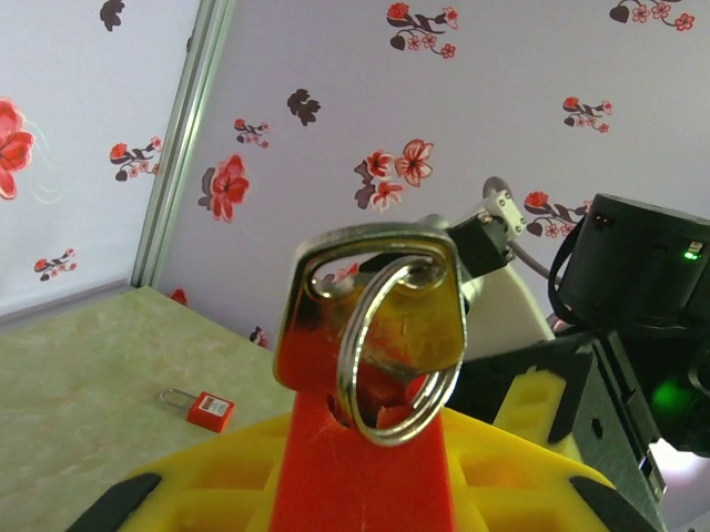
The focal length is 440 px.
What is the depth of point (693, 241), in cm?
18.7
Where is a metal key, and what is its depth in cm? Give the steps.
Location: (417, 326)
Edge pixels: (285, 313), (461, 296)
Apparent span = √((461 − 285)² + (313 − 296)²) = 177 px
Physical span ≈ 2.8 cm
Depth = focal length × physical span / apparent span = 440 × 2.8 / 177 = 7.0 cm
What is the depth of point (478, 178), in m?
0.649
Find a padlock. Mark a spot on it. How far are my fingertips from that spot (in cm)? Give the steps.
Where the fingertips would meet: at (360, 401), depth ≈ 9.5 cm
Padlock: at (208, 410), depth ≈ 52.7 cm
Forward = object depth − fingertip depth = 52.7 − 9.5 = 43.2 cm
Right of the fingertips ≈ -17.9 cm
Down from the fingertips ≈ 14.6 cm
Straight-line distance = √(forward² + right² + down²) = √(43.2² + (-17.9)² + 14.6²) = 49.0 cm
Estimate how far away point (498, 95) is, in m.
0.620
